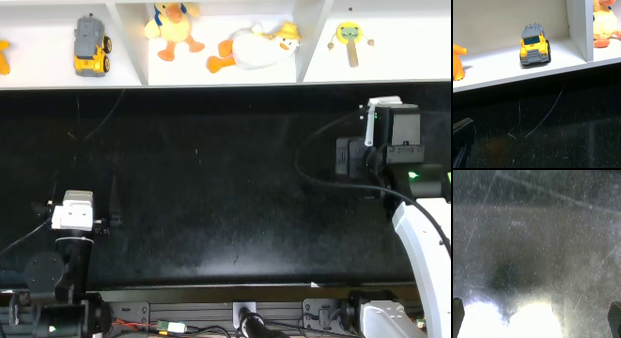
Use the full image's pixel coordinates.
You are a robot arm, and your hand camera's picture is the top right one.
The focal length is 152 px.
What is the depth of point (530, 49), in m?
0.298
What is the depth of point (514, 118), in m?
0.335
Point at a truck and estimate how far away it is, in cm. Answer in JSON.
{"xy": [534, 44], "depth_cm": 30.1}
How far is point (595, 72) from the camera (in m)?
0.418
